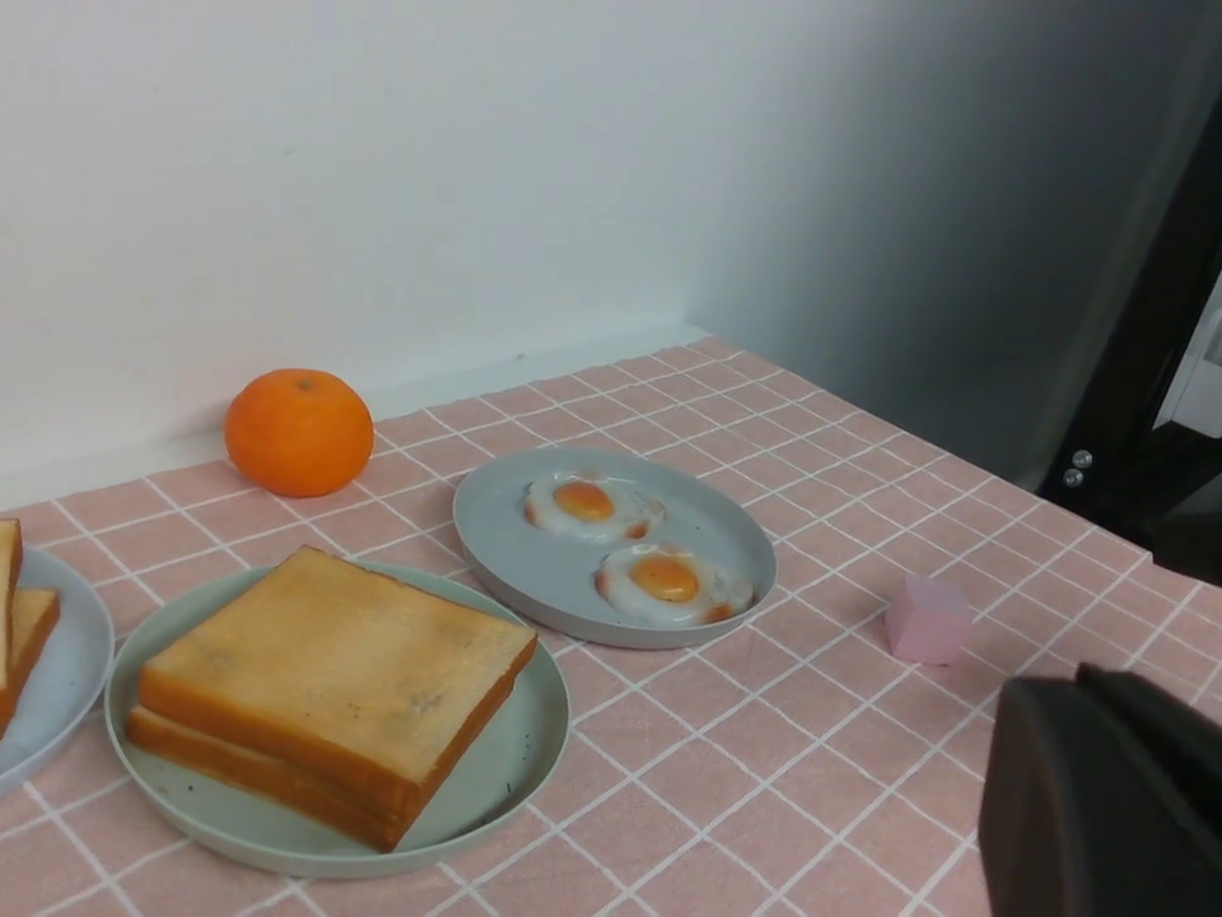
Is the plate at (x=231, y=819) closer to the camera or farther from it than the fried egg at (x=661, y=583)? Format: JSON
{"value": "closer"}
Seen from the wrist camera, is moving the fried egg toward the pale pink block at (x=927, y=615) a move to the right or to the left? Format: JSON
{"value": "right"}
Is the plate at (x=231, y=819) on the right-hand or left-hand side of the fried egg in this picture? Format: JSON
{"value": "left"}
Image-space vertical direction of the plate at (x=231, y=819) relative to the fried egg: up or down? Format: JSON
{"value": "down"}
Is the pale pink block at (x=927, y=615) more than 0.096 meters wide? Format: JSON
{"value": false}
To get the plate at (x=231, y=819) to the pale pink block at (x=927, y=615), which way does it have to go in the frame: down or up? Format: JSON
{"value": "up"}
